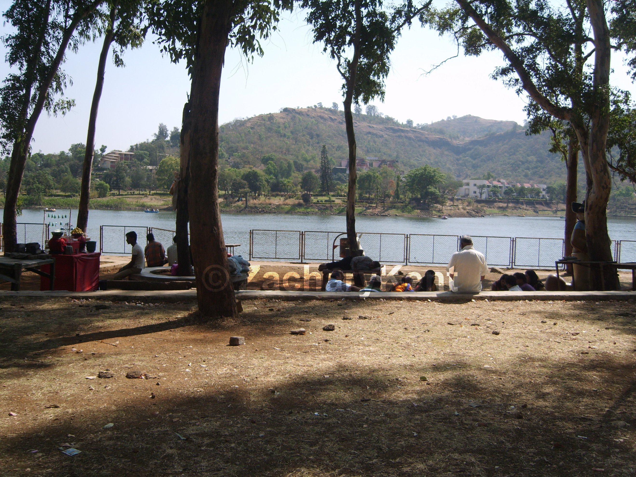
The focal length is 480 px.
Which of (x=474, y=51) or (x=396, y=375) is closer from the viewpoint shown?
(x=396, y=375)

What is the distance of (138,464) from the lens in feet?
8.20

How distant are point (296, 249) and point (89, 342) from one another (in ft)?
48.1

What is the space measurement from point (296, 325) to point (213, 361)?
5.11 ft

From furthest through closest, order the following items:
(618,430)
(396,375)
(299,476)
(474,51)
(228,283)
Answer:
(474,51)
(228,283)
(396,375)
(618,430)
(299,476)

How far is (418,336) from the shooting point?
5230 mm

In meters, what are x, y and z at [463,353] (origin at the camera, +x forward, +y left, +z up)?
(4.59, -1.39, -1.10)

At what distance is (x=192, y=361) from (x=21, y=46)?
1345 centimetres

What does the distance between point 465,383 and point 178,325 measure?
11.0ft

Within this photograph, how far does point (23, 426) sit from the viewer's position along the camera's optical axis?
2887 millimetres

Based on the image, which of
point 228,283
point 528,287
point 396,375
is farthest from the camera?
point 528,287

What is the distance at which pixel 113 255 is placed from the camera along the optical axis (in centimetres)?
1634

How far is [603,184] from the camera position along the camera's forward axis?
10.1 m

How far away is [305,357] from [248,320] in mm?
1661

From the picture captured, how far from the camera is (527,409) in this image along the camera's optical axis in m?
3.27

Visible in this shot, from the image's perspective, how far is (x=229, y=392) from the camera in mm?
3518

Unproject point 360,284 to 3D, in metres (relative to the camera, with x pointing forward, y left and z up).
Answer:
(9.80, -0.86, -0.95)

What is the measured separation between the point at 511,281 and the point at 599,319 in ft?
7.71

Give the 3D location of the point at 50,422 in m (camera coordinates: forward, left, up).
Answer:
(2.96, 1.65, -1.13)

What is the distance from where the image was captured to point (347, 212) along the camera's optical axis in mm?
13977

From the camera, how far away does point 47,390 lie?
3463 mm

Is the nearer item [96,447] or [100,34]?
[96,447]

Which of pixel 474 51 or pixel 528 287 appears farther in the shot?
pixel 474 51
